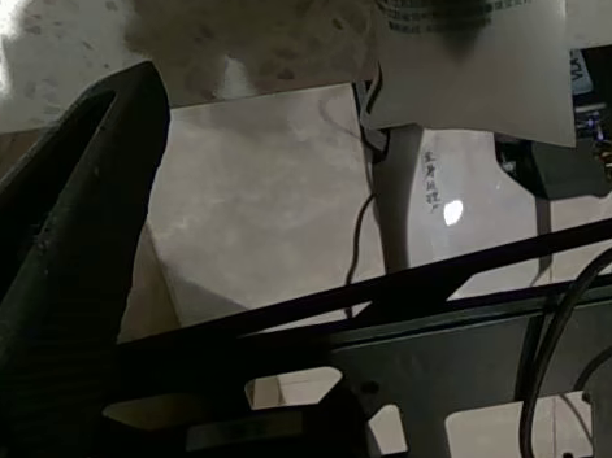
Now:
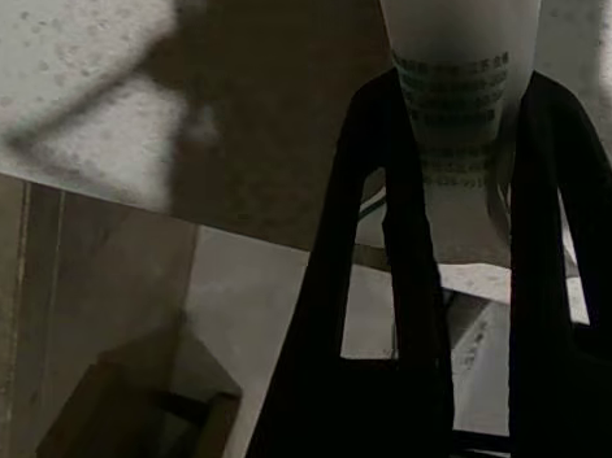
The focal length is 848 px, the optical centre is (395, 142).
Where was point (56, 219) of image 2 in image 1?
out of view
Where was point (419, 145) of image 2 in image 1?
on the gripper
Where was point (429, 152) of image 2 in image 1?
on the gripper
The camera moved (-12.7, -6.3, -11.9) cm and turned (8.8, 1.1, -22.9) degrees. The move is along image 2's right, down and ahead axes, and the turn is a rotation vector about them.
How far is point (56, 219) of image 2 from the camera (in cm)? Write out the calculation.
Match in image 1: out of view, so can't triangulate
Depth by eye ≈ 63.6 cm
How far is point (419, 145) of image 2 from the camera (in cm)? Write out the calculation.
Match in image 1: it moves with the camera, so can't triangulate
Depth by eye ≈ 11.8 cm
